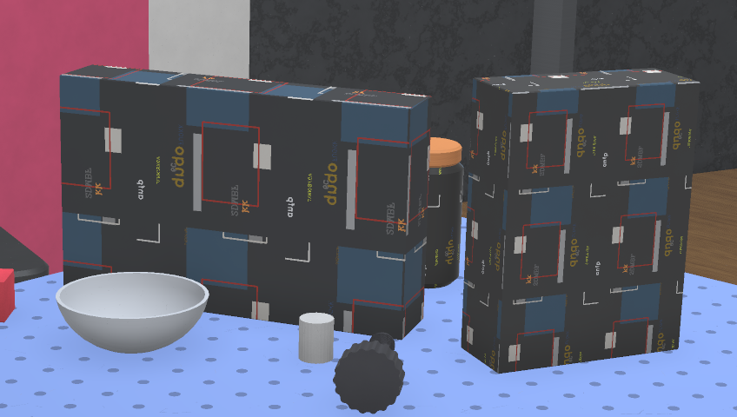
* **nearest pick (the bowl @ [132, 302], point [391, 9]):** the bowl @ [132, 302]
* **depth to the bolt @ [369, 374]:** 114 cm
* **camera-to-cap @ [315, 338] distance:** 124 cm
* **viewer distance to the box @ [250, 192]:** 131 cm
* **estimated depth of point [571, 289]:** 124 cm
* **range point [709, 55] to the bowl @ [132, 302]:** 364 cm
